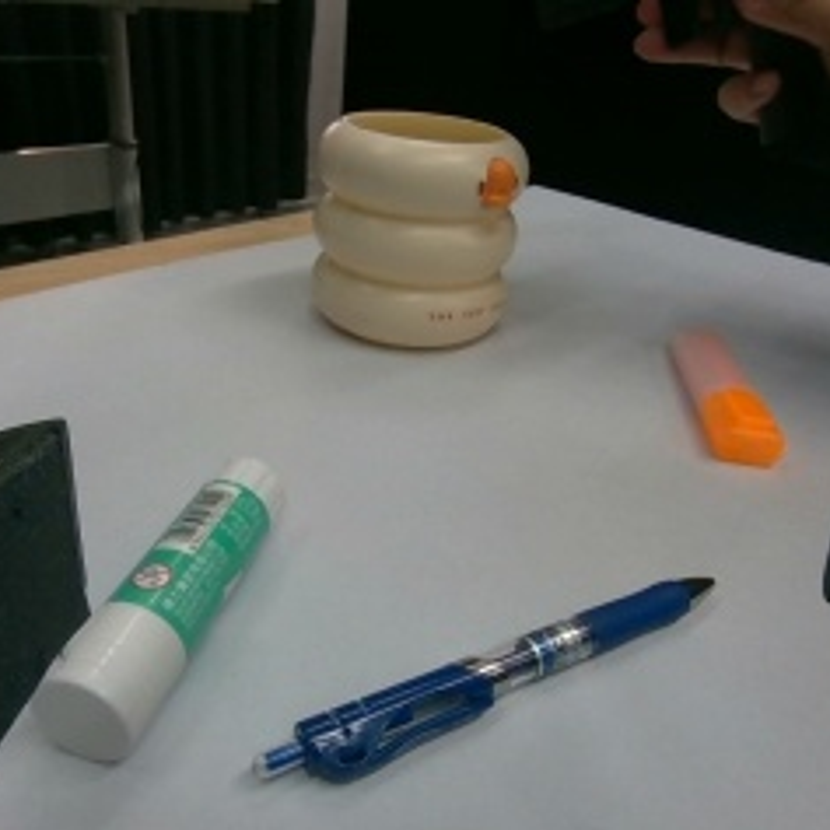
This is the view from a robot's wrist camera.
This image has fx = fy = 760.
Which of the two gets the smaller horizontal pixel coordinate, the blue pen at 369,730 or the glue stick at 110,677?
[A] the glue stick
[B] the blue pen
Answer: [A] the glue stick
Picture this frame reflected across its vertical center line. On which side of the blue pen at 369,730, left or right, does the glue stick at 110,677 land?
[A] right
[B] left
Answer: [A] right
